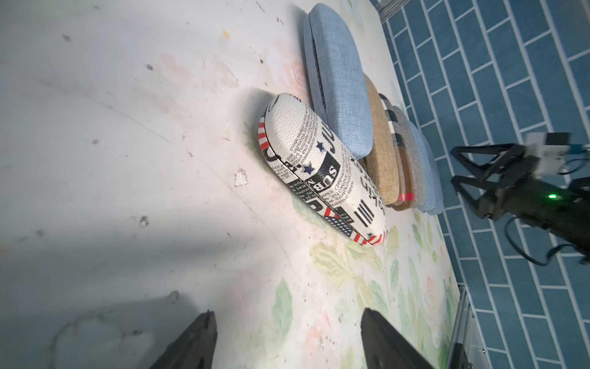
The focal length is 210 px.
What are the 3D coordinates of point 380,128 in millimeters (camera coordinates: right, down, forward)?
(108, -75, 241)

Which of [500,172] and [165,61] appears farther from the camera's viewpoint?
[500,172]

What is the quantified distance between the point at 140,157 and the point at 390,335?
0.13 meters

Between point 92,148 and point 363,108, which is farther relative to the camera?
point 363,108

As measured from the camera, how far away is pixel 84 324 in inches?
3.00

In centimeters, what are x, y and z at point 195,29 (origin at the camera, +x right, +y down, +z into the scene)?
(-6.1, -10.4, 13.7)

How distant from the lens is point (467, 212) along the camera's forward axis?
52.3cm

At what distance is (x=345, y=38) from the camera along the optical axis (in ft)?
0.71

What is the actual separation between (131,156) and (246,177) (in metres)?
0.06

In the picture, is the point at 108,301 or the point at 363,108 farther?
the point at 363,108

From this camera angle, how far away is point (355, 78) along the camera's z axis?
0.21 meters

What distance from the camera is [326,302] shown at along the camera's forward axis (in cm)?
16.9

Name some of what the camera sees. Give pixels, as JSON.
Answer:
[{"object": "white newsprint-patterned glasses case", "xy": [322, 169]}]

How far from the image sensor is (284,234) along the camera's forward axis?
153mm

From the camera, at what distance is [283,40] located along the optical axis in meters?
0.21

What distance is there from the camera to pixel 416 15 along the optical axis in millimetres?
541

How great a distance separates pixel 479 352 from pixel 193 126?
743 millimetres

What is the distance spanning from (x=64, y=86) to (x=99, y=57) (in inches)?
0.86
